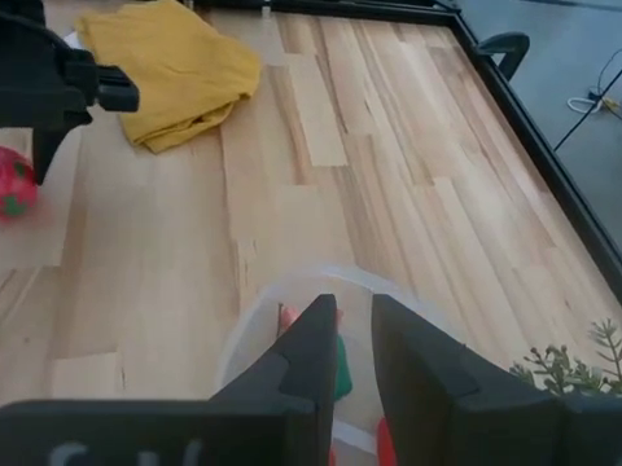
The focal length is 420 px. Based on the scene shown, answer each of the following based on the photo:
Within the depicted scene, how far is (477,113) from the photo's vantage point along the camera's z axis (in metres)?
0.57

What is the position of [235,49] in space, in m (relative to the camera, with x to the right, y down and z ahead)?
(-0.088, -0.214, 0.495)

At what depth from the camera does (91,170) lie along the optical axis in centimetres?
40.5

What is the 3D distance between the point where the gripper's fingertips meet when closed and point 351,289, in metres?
0.24

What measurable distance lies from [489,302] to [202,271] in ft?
0.88

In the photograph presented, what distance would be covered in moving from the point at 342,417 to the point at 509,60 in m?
0.60

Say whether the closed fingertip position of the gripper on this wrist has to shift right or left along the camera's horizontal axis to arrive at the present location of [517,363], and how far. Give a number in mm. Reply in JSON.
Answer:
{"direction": "right", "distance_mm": 172}

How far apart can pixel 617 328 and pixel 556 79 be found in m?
2.42

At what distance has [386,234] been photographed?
0.42 meters

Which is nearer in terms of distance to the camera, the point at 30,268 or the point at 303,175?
the point at 30,268

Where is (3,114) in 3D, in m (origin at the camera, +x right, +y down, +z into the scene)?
(-0.176, -0.068, 0.245)

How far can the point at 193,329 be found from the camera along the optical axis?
33.6cm

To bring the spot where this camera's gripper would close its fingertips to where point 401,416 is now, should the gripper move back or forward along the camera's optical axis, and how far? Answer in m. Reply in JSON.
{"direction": "back", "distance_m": 0.027}

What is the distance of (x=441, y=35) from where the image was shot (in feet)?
2.21

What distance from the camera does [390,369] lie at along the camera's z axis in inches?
3.45

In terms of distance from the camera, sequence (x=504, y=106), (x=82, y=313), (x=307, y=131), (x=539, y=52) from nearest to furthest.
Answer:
(x=82, y=313) < (x=307, y=131) < (x=504, y=106) < (x=539, y=52)

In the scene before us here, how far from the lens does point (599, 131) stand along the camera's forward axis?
214.5 cm

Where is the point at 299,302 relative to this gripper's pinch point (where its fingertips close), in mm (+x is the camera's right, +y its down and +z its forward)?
(-22, 37, 232)

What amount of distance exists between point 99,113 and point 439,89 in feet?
1.42

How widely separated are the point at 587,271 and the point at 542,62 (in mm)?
2464

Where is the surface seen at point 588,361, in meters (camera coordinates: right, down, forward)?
(0.259, 0.120, 0.384)

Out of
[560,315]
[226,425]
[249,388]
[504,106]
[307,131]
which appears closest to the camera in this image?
[226,425]

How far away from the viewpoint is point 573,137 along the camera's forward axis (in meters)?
2.07

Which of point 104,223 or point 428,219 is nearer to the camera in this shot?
point 104,223

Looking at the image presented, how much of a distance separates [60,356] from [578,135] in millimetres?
2421

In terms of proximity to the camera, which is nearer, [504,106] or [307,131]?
[307,131]

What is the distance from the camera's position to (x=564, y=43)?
2607mm
